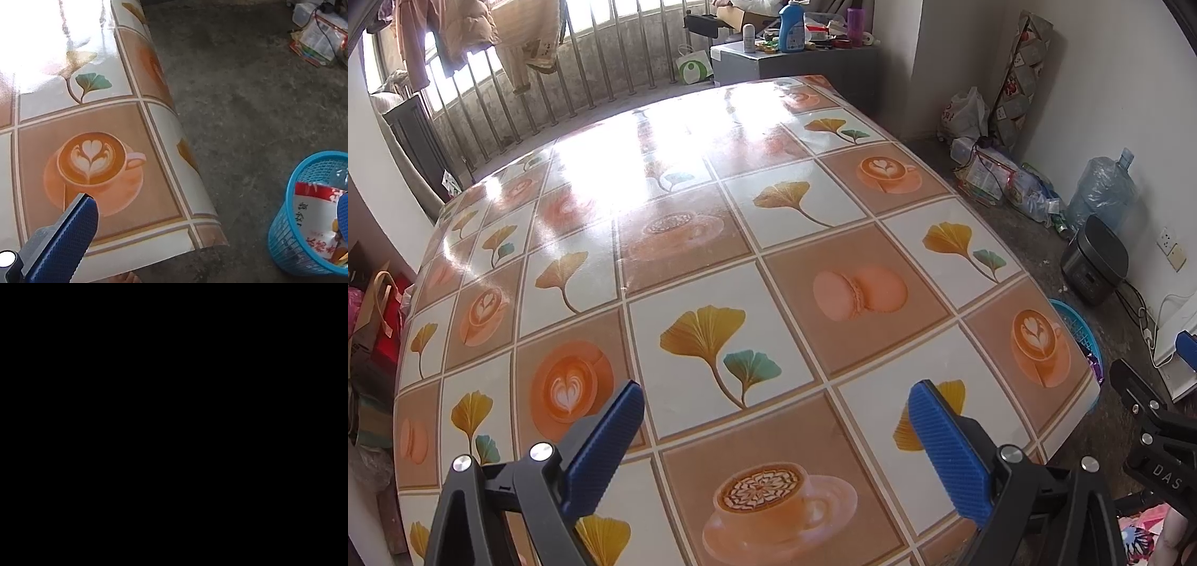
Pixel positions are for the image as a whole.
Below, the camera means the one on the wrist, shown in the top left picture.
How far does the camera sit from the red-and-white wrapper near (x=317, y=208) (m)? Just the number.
0.529
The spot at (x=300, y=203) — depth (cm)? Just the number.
53.5
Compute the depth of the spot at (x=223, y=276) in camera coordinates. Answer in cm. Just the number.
57.6
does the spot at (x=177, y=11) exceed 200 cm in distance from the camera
No
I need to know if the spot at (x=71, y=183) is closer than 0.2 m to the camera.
Yes
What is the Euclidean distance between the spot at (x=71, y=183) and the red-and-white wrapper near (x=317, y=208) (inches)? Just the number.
20.1
